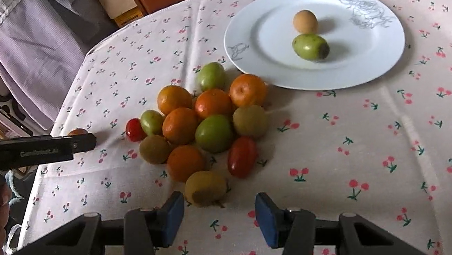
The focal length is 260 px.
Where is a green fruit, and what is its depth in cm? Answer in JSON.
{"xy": [214, 135], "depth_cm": 19.9}
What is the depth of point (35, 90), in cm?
56.2
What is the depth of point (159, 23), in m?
0.41
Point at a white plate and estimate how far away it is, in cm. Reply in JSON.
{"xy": [362, 32], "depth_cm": 23.0}
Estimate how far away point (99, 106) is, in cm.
32.5
